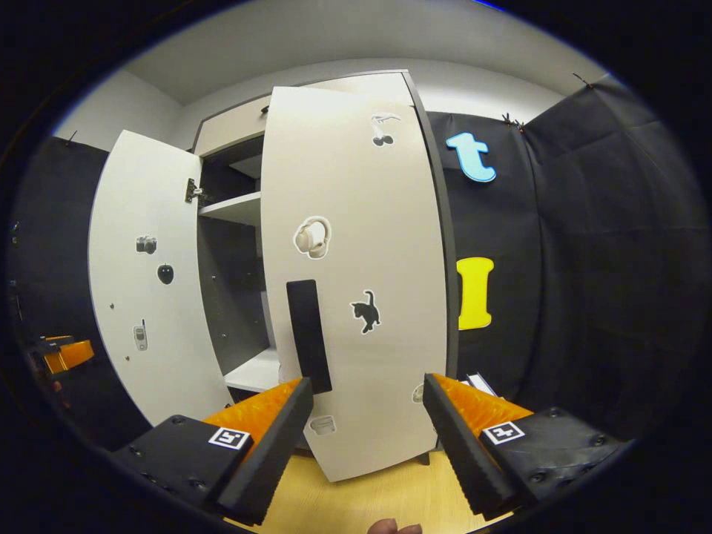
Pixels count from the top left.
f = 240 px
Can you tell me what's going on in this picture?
A gripper with two orange-padded fingers faces a tall white cabinet decorated with stickers, with its doors open and dark fabric hanging around it.

How much greater is the camera distance to the surface at 486,268 than to the black cat @ 367,311 (cm)? A rough figure will do.
About 52 cm

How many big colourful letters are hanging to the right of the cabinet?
Two.

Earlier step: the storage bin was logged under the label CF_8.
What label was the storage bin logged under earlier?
CF_8

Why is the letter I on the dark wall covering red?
It's yellow, not red.

